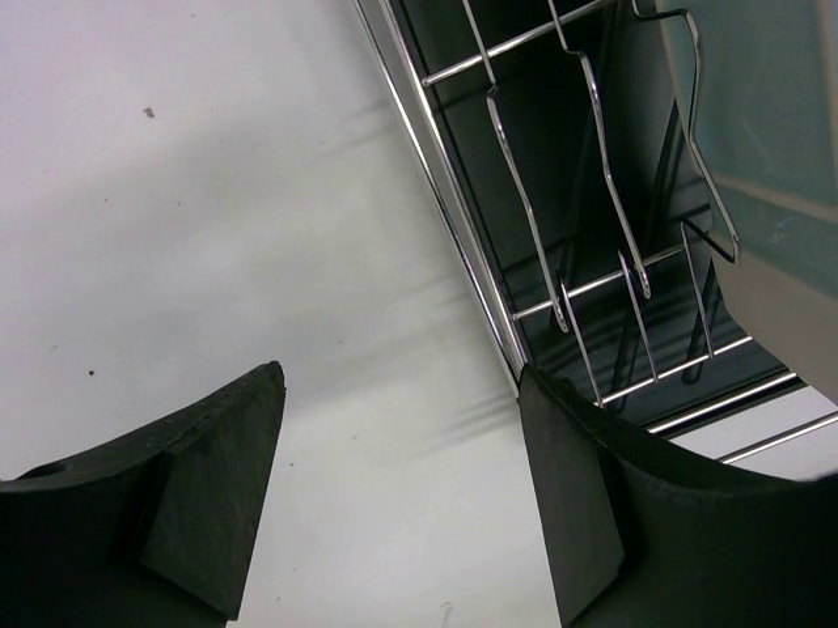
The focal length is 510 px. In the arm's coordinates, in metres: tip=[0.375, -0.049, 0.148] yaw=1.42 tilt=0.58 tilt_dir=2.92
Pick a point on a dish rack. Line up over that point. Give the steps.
Dish rack: pixel (559, 153)
Going straight down, the gripper lands at: (398, 276)
Error right in the picture ~ 0.078 m
Error up in the picture ~ 0.063 m
Picture right, in the arm's axes = (cos(yaw), sin(yaw)) = (cos(1.42), sin(1.42)) = (0.150, 0.989)
Picture up, in the arm's axes = (-sin(yaw), cos(yaw)) = (-0.989, 0.150)
Move = error right * picture right + error up * picture up = 0.078 * (0.150, 0.989) + 0.063 * (-0.989, 0.150) = (-0.051, 0.087) m
Target = tip + move = (0.375, -0.049) + (-0.051, 0.087) = (0.324, 0.038) m
Distance to move = sqrt((-0.051)**2 + 0.087**2) = 0.101 m
Lined up before the move (within 0.02 m)? 0.101 >= 0.02, so no
